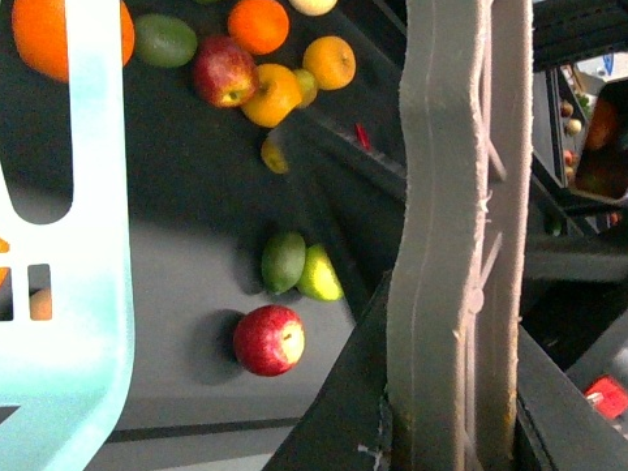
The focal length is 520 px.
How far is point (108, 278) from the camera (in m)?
0.22
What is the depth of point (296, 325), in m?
0.61
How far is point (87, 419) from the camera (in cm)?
20.2
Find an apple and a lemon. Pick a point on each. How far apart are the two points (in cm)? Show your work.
Apple: pixel (269, 338), depth ≈ 57.8 cm
Lemon: pixel (318, 285), depth ≈ 68.5 cm
Offset in the image plane ≈ 5.7 cm
Depth offset = 68.5 - 57.8 = 10.7 cm
Straight-line distance = sqrt(offset in the image plane^2 + depth offset^2) = sqrt(5.7^2 + 10.7^2) = 12.1 cm
